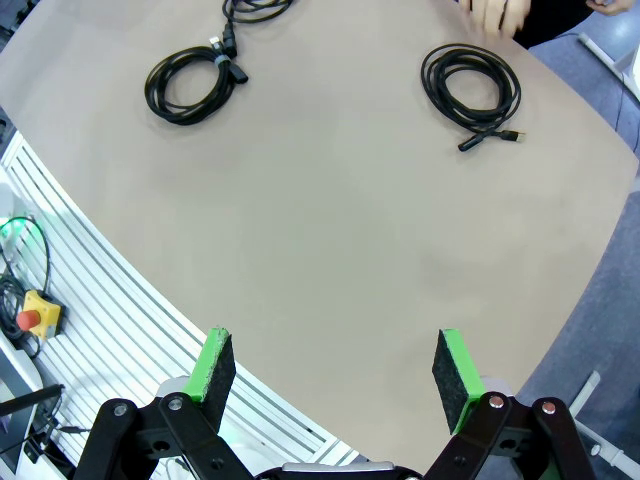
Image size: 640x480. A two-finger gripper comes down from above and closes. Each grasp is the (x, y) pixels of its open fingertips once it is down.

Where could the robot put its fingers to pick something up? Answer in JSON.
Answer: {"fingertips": [[145, 74], [185, 79]]}

